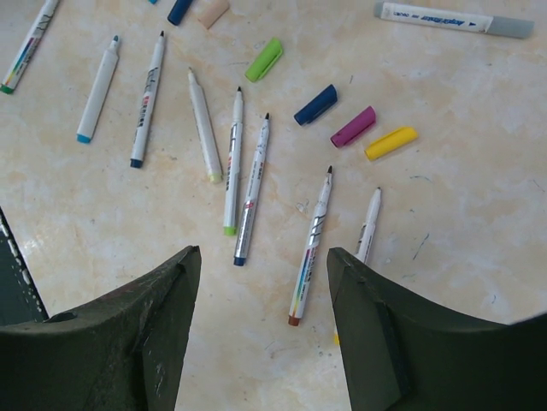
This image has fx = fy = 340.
Which object has the greater depth, the loose yellow cap near (x=391, y=142) or the point at (x=101, y=223)?
Answer: point at (x=101, y=223)
how far is it the blue cap near (x=315, y=104) to the loose yellow cap near (x=391, y=142)
Measure in cm. Round it. Digits only.
Answer: 7
Distance from the green cap near (x=265, y=59) to the purple cap near (x=354, y=126)? Measure in cm. Round it. Digits only.
Answer: 10
